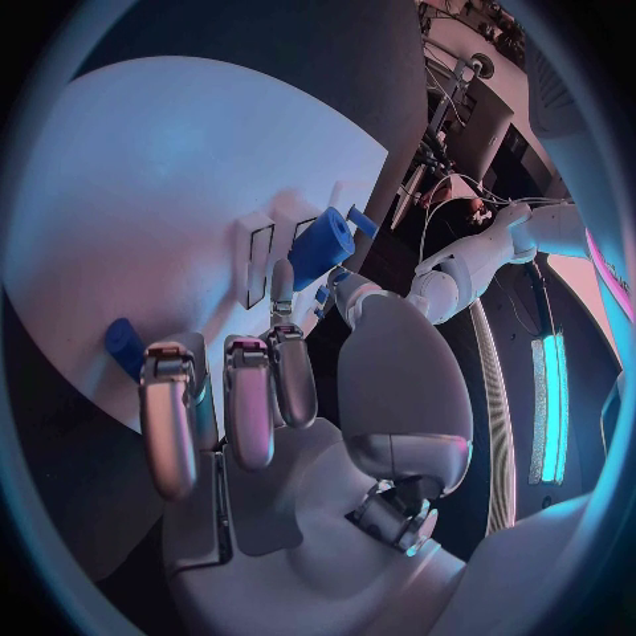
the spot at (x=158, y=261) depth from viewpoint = 6.1 cm
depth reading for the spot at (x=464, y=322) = 201.7 cm
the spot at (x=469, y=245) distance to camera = 28.5 cm
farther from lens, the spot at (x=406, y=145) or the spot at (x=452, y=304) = The spot at (x=406, y=145)
